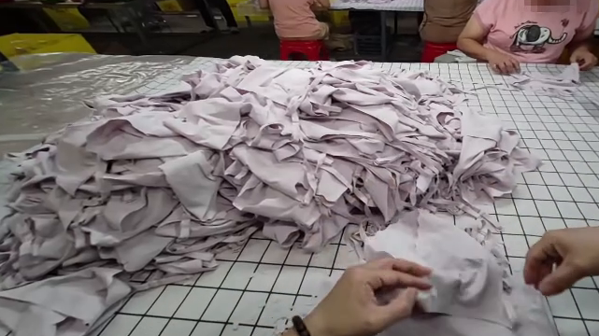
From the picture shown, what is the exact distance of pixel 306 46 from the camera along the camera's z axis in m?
2.163

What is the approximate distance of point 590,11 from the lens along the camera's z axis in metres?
0.704

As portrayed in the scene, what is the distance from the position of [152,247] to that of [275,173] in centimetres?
22.2

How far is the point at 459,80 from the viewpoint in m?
0.887

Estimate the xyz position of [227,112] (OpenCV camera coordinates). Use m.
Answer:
(-0.115, -0.131, 0.550)

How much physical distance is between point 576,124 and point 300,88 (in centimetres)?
73.9

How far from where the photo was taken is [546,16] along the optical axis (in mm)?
766

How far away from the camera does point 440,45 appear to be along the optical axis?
1.722 meters

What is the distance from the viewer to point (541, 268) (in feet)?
1.047

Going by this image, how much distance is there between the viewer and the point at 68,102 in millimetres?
1169

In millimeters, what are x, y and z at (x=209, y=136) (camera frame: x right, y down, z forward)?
(-139, -75, 546)

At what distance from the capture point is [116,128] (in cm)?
56.0

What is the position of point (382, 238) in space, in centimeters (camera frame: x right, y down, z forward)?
(13.1, 14.3, 46.4)

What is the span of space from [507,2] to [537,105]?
0.576 metres

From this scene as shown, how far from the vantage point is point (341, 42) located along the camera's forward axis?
108.82 inches

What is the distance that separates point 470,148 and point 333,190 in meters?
0.279
